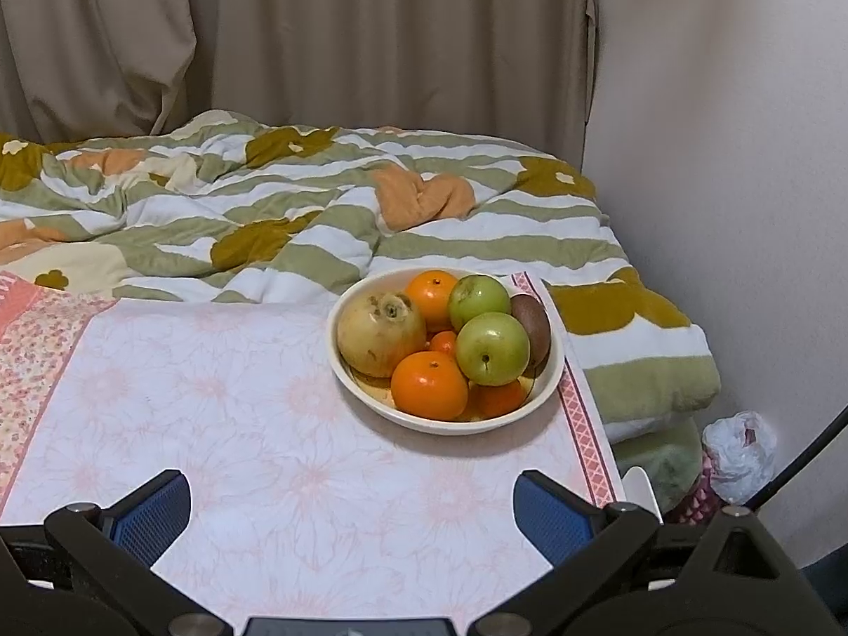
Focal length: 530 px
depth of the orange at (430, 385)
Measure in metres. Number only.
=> 0.374
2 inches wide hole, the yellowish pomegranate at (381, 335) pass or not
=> no
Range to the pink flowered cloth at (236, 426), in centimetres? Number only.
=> 40.7
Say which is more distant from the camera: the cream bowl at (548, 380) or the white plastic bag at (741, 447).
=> white plastic bag
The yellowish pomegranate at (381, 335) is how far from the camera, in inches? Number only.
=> 15.7
